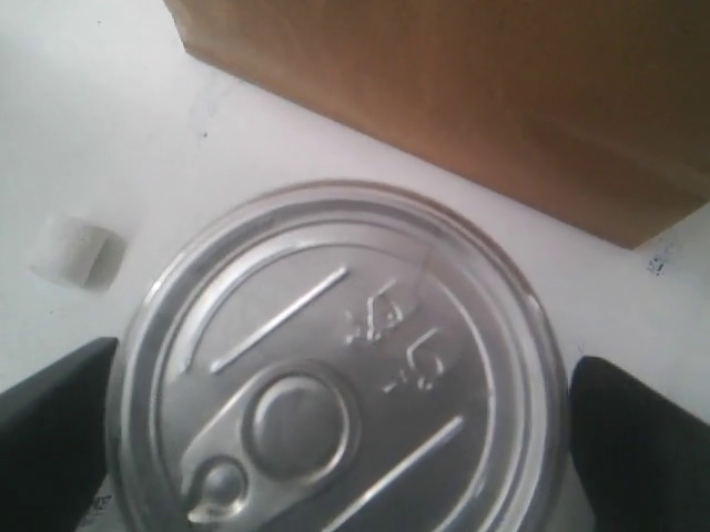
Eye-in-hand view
Which way, and how far, should the hand shift sideways to be centered on the can? Reply in plain English. Answer: Best guess: 0.2 cm left.
Estimate the distance from the camera to the can. Reply in plain English. Answer: It's about 9.5 cm away.
Determine the vertical component, in the gripper camera image, of the can's offset from the gripper's pointing line. Reply in plain English. Answer: A correction of 1.9 cm up.
